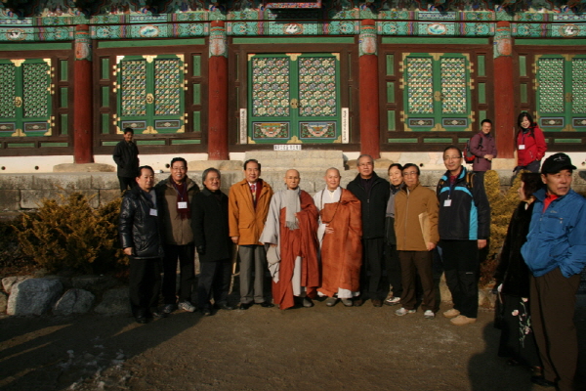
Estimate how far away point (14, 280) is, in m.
5.25
